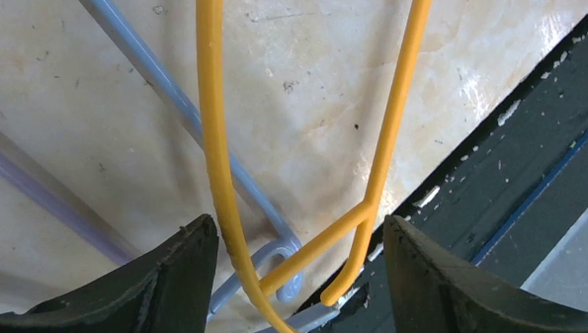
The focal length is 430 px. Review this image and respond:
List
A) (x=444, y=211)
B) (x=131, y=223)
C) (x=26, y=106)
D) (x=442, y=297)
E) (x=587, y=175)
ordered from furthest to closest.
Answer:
(x=587, y=175) > (x=444, y=211) > (x=131, y=223) > (x=26, y=106) > (x=442, y=297)

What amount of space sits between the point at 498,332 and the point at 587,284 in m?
0.330

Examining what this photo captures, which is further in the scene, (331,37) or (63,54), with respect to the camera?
(331,37)

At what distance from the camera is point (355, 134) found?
0.181 metres

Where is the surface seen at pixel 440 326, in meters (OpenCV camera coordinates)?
(0.031, 0.034, 0.088)

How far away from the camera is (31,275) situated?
13.6cm

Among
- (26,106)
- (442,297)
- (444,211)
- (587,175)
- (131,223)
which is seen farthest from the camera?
(587,175)

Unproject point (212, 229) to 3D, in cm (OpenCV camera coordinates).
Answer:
(-2.7, 2.1, 14.0)

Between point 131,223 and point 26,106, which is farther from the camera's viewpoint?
point 131,223

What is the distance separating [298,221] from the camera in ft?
0.591

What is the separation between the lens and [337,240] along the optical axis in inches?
6.92

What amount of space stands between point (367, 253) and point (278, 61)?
4.05 inches

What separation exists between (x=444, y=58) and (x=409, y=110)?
2.8cm

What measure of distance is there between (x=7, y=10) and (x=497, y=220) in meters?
0.246

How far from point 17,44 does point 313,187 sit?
112 mm

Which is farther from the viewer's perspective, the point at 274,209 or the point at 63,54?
the point at 274,209

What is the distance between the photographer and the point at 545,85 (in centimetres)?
22.9

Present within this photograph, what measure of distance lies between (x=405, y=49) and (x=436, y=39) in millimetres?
22

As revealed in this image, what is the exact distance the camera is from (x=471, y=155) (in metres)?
0.218

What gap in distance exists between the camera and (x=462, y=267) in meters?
0.097

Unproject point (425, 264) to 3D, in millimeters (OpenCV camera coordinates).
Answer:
(31, 23, 99)

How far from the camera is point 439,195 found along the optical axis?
21.5cm

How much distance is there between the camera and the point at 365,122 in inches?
7.12
